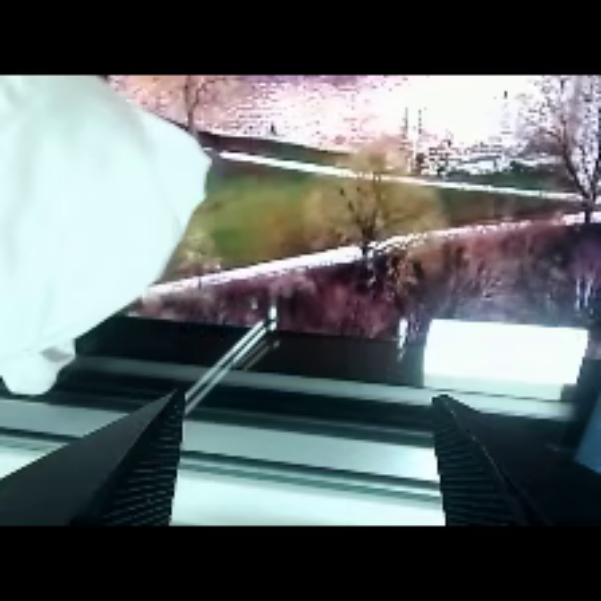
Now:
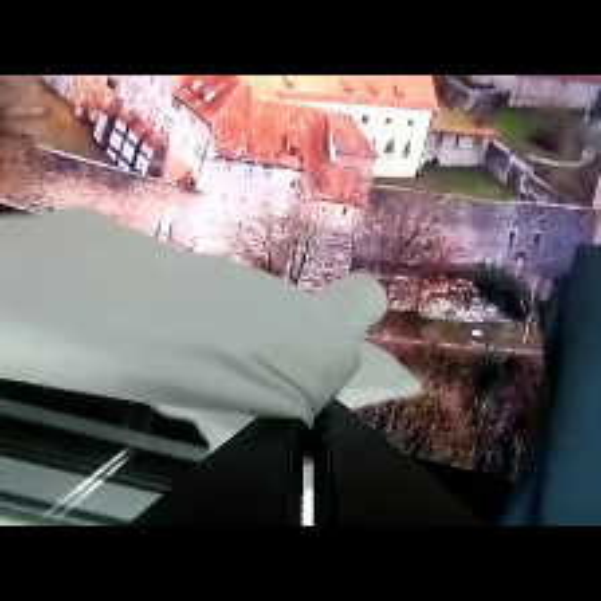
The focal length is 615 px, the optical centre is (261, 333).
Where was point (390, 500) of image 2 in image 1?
on the gripper
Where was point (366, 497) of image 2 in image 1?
on the gripper
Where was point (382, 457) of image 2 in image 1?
on the gripper
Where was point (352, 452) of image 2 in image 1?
on the gripper
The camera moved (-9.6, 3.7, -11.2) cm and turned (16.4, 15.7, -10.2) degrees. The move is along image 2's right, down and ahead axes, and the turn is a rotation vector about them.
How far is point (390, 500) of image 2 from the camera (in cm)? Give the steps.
Same point in image 1: it moves with the camera, so can't triangulate
Depth ≈ 11.0 cm
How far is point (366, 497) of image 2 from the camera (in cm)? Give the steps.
Same point in image 1: it moves with the camera, so can't triangulate
Depth ≈ 11.4 cm
